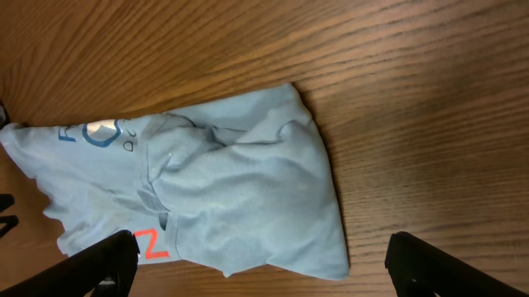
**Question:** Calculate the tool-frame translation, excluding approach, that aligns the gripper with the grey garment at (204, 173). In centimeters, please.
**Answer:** 5.0 cm to the left, 4.5 cm down

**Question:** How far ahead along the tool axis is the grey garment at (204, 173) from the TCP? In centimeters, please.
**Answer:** 12.9 cm

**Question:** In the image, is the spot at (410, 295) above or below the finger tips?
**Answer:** below

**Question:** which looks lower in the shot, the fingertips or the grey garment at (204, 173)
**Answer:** the fingertips

